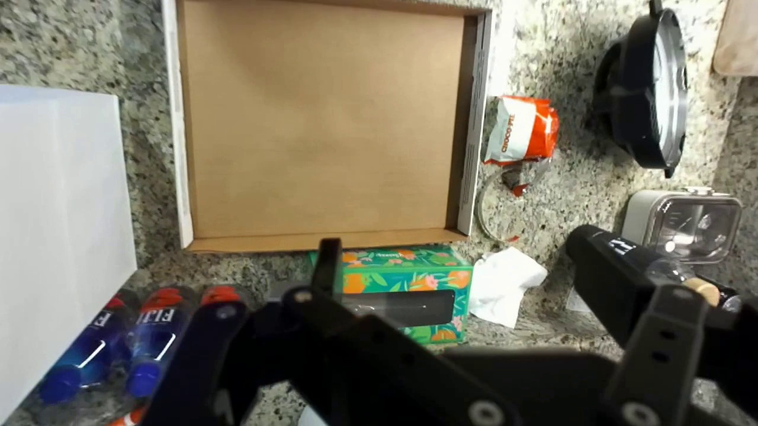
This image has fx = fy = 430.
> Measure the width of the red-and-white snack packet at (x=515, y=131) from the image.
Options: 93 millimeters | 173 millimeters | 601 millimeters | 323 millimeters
93 millimeters
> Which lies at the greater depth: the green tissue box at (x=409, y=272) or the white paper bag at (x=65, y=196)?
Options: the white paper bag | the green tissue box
the green tissue box
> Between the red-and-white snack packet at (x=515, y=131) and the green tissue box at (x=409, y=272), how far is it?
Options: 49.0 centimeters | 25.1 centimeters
25.1 centimeters
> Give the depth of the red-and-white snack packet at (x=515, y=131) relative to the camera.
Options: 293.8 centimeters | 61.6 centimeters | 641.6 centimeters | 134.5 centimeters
61.6 centimeters
